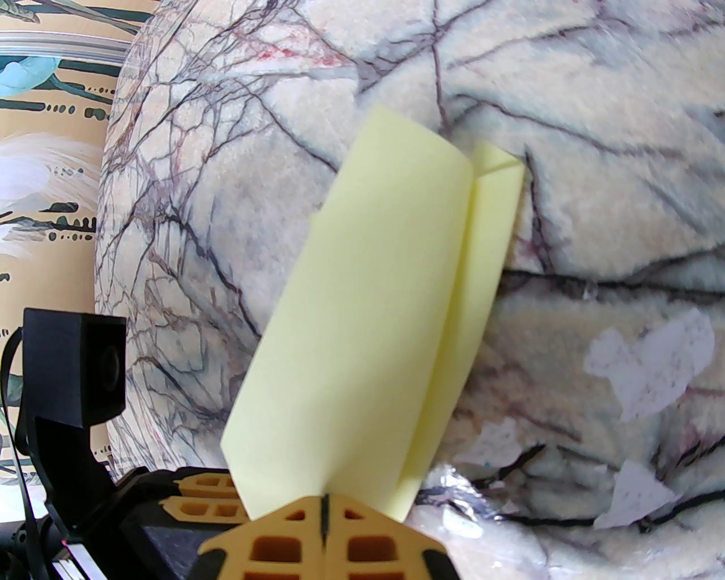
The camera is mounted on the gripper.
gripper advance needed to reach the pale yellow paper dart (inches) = 0.3
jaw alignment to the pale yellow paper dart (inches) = right: 0.1 / up: 0.9
